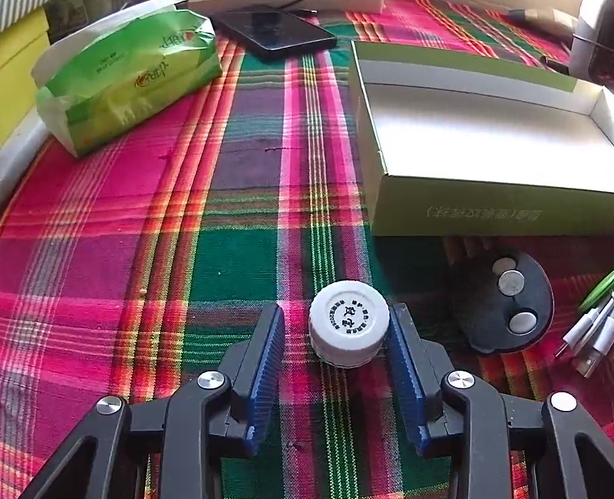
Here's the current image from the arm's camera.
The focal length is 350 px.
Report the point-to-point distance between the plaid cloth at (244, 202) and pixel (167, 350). 7.9 cm
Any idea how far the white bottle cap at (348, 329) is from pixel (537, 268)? 7.8 cm
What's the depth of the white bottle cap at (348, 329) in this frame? 11.1 cm
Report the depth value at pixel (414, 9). 39.5 cm
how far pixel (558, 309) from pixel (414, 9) 46.1 cm
